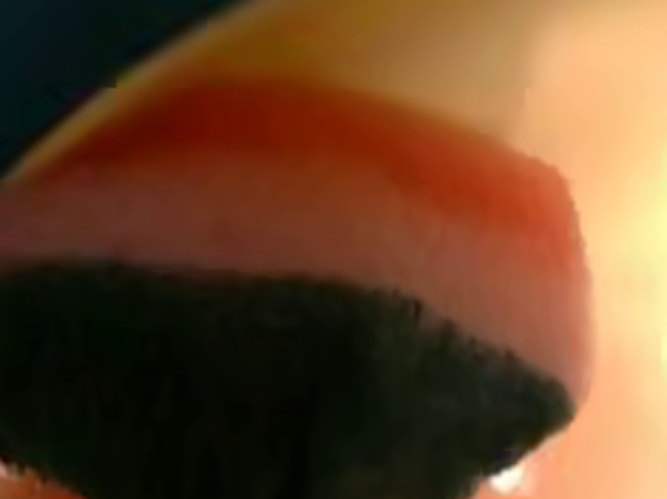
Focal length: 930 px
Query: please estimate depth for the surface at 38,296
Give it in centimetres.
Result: Somewhere near 8.2 centimetres.
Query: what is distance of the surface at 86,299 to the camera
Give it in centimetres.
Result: The camera is 8.2 centimetres from the surface at 86,299.
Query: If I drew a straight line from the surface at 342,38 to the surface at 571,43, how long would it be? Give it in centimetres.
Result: ~2.2 centimetres
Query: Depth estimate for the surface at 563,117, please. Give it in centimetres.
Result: The depth is 9.7 centimetres.
